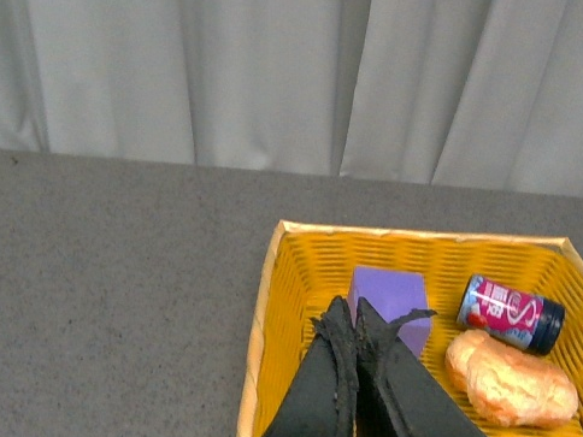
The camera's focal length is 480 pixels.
depth of the spot at (390,303)
In millimetres, please.
Answer: 372
Estimate the distance from the camera to the spot at (477,206). In millimetres, please.
Answer: 624
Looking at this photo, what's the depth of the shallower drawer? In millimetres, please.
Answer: not in view
Locate the purple cube with one point.
Answer: (390,299)
